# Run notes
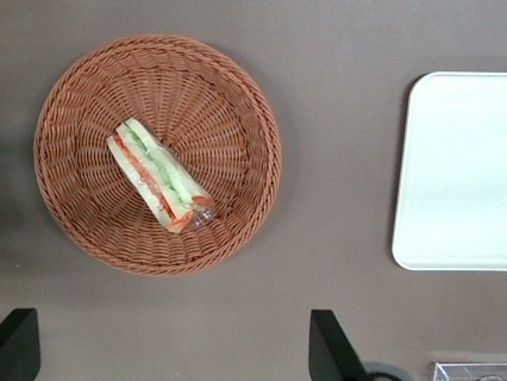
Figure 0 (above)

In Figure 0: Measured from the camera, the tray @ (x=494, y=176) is 62.9 cm away.
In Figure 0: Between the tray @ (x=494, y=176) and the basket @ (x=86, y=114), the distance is 53.1 cm.
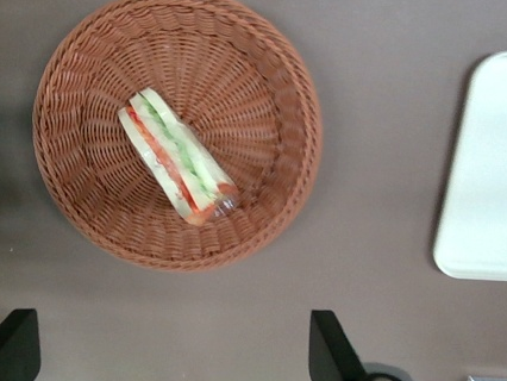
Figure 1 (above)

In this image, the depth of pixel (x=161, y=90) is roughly 48.0 cm.
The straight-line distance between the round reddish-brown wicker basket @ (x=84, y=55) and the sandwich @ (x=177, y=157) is 14.4 cm.
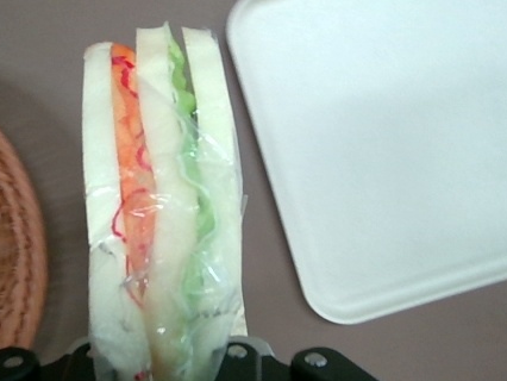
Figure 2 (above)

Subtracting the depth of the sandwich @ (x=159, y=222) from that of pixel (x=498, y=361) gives 25.3 cm.
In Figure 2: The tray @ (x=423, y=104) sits 36.8 cm from the camera.
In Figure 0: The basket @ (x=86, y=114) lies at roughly 55.4 cm from the camera.
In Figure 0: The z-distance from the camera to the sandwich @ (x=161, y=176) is 50.2 cm.
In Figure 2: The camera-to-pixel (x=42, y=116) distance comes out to 35.0 cm.
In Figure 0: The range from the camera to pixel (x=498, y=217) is 64.8 cm.
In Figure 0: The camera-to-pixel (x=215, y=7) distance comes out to 54.2 cm.
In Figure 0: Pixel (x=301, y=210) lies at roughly 62.7 cm from the camera.
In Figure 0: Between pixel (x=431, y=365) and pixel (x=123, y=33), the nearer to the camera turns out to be pixel (x=123, y=33).
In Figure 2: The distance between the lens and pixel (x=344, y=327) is 37.6 cm.
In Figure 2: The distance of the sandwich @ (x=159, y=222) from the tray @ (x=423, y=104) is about 29.4 cm.
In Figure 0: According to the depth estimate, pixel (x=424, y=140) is 60.7 cm from the camera.
